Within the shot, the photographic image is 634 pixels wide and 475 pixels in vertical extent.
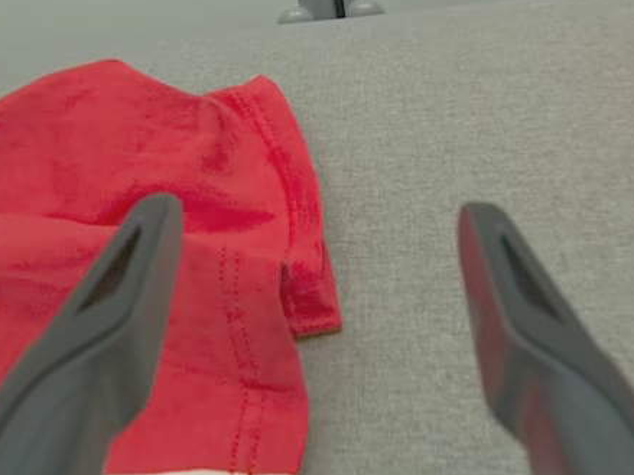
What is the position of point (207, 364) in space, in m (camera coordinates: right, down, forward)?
(-0.030, 0.034, 0.195)

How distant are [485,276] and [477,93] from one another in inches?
9.56

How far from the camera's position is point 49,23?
2.450ft

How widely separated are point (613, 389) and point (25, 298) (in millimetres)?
177

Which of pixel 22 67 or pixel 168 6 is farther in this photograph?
pixel 168 6

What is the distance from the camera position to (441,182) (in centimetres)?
27.3

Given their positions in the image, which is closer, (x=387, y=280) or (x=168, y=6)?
(x=387, y=280)

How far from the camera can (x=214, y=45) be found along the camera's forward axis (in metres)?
0.416

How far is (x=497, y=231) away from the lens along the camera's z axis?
97mm

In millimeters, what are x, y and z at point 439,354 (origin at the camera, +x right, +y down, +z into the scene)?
(37, 35, 216)

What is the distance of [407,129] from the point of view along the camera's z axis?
0.994ft

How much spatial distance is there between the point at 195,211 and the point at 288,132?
57 millimetres

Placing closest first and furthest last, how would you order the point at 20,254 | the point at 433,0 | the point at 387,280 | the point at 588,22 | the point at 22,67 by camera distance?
the point at 20,254 → the point at 387,280 → the point at 588,22 → the point at 22,67 → the point at 433,0

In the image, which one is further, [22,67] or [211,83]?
[22,67]

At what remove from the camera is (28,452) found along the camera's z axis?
69 millimetres

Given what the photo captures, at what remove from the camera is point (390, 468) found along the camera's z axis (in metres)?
0.195

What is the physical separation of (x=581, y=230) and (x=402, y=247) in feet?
0.203

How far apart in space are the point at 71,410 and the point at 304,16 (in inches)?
26.40

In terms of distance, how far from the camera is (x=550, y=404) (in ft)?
0.249

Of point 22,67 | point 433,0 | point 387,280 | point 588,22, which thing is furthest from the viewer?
point 433,0

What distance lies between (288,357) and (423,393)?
0.045m

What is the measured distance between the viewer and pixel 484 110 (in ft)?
1.007

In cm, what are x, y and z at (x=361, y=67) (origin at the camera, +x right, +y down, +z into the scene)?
(2.2, -8.8, 35.8)
